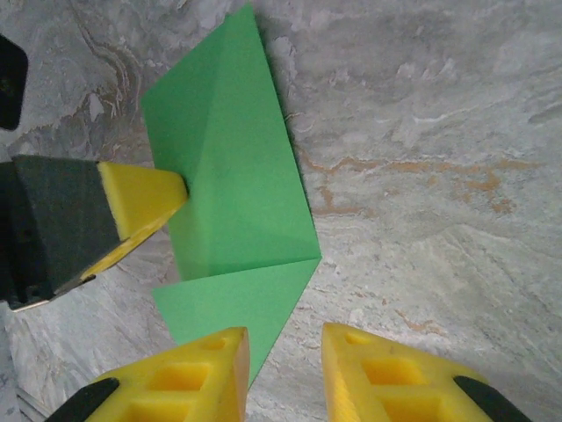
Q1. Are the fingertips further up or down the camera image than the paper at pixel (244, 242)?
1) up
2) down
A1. 2)

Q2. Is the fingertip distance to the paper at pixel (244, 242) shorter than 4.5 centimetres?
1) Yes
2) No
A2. 2)

